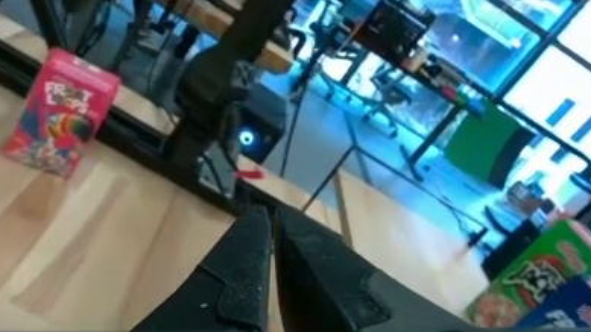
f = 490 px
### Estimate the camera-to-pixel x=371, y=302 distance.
The camera is separated from pixel x=371, y=302 by 7 cm.

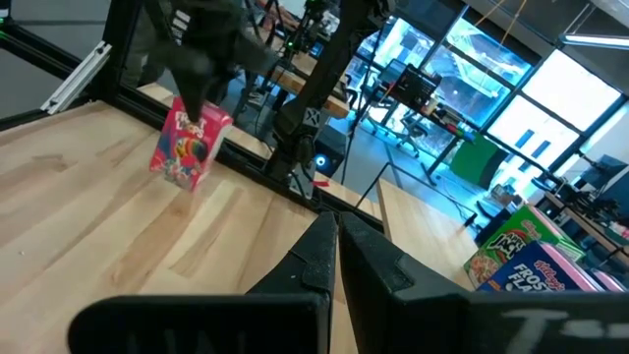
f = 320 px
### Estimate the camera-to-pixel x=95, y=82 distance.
The camera is separated from pixel x=95, y=82 by 58 cm.

